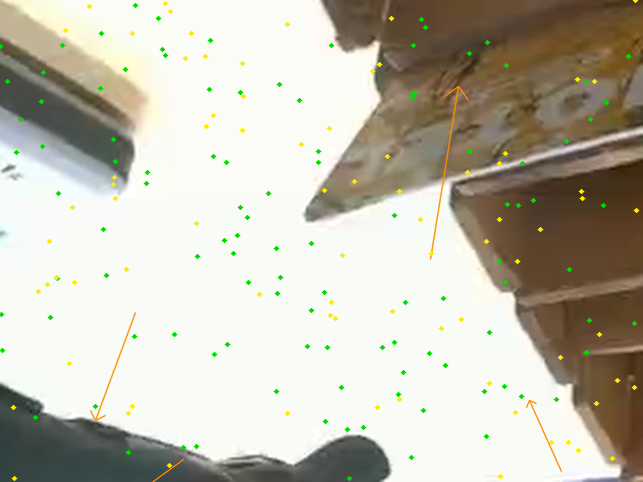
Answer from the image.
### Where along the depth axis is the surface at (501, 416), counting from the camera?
around 22 inches

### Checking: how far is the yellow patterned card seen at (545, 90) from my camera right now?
around 5 inches

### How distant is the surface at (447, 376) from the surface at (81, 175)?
around 10 inches

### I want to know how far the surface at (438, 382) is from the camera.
around 21 inches

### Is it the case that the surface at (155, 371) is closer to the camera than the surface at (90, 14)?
no

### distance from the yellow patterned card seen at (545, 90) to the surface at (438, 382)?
around 17 inches

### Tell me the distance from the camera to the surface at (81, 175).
around 12 inches

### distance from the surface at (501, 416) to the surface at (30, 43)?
around 14 inches

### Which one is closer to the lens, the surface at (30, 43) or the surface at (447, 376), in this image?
the surface at (30, 43)

